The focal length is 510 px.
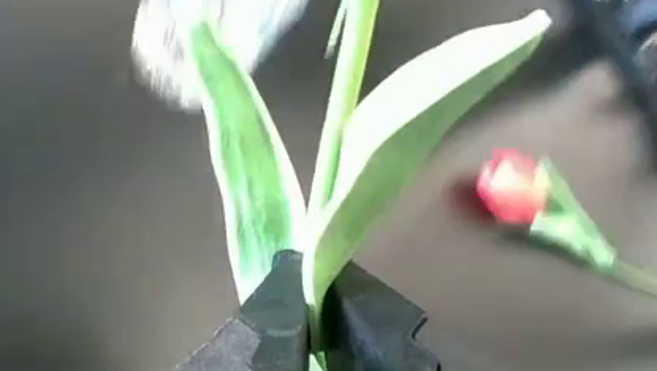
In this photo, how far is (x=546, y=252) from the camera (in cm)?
38.8

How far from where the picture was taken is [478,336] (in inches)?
12.93

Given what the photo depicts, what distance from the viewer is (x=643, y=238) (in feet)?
1.515

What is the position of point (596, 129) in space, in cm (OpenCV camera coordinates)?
(22.9, -4.9, 47.1)

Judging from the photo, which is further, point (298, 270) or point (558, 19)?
point (558, 19)

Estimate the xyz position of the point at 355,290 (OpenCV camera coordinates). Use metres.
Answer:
(0.004, 0.017, 0.085)

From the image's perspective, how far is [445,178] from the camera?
35.2cm

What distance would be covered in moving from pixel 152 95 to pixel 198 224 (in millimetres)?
69

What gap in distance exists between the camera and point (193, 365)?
0.194 feet

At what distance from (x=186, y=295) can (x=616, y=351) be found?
0.330 metres

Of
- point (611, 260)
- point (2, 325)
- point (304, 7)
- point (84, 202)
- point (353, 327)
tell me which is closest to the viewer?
point (353, 327)

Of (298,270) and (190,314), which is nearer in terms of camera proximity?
(298,270)

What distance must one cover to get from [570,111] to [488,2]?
0.381ft

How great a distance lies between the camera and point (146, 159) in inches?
9.49

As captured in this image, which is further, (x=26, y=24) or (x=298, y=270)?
(x=26, y=24)

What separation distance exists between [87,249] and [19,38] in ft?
0.342

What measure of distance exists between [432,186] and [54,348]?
240 mm

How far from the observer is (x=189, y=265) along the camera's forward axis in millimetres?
239

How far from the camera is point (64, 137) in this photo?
22.2 centimetres

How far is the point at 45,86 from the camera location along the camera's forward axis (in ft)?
0.732

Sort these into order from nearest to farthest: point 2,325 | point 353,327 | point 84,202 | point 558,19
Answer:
point 353,327 → point 2,325 → point 84,202 → point 558,19

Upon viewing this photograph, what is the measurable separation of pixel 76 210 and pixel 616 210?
0.420 meters

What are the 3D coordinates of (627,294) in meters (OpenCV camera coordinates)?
(0.231, 0.085, 0.428)
